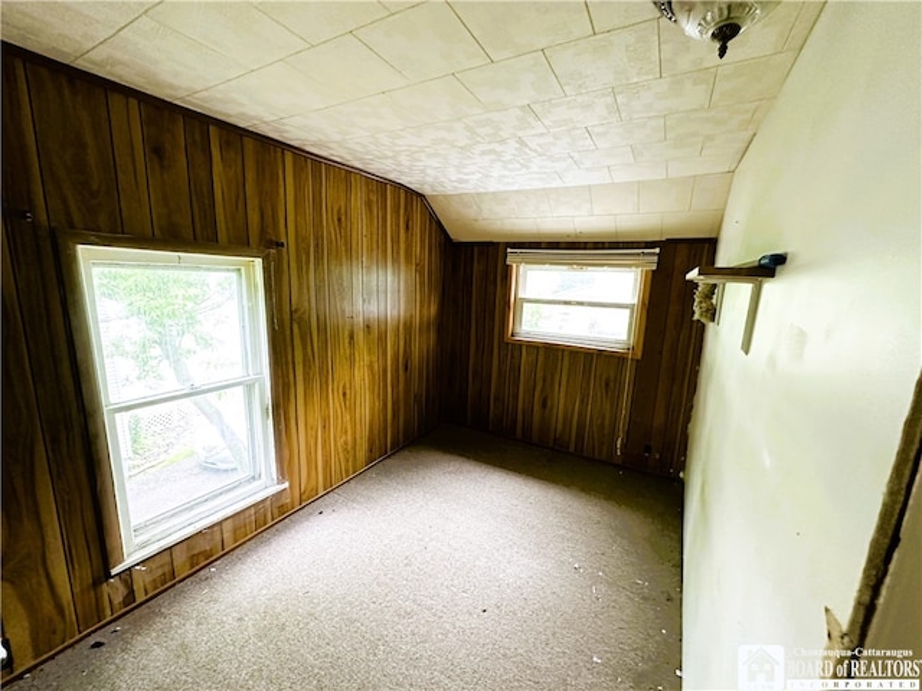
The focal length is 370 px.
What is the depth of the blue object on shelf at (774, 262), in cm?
99.9
